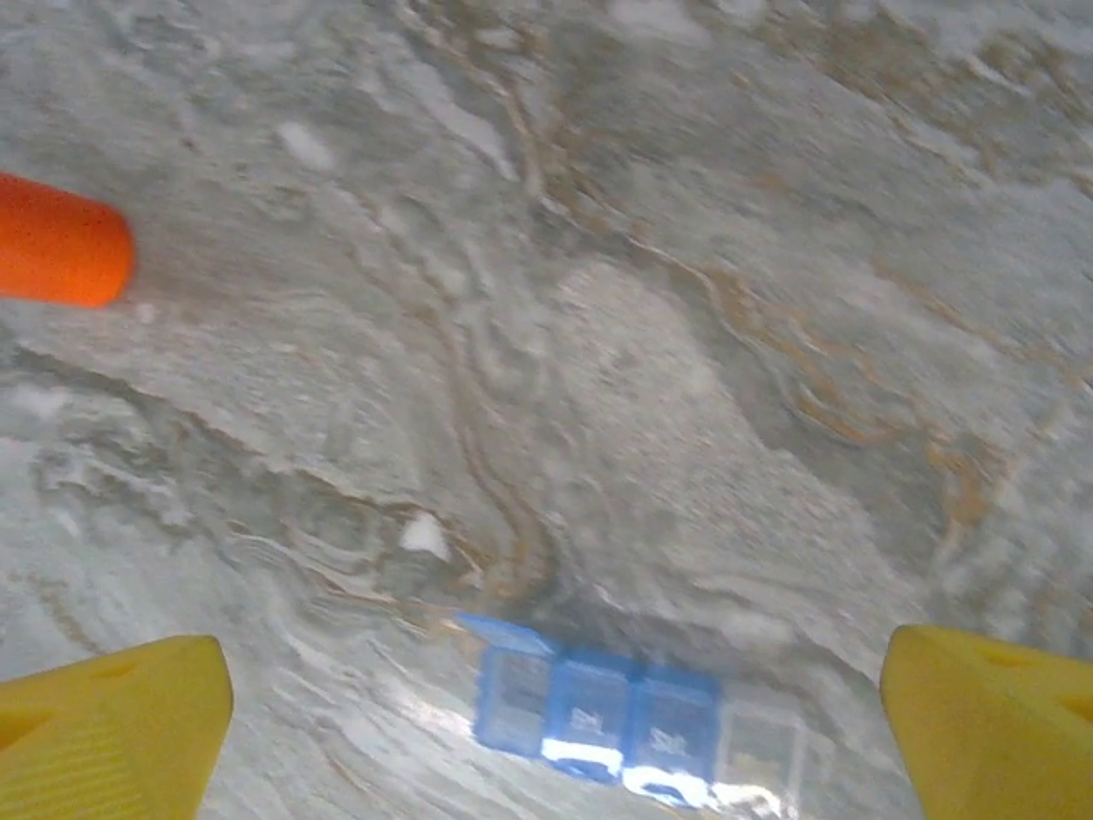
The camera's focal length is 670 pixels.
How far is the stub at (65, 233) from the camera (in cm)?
30.1
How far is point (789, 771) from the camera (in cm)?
21.3
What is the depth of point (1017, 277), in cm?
21.4
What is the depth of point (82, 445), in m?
0.332
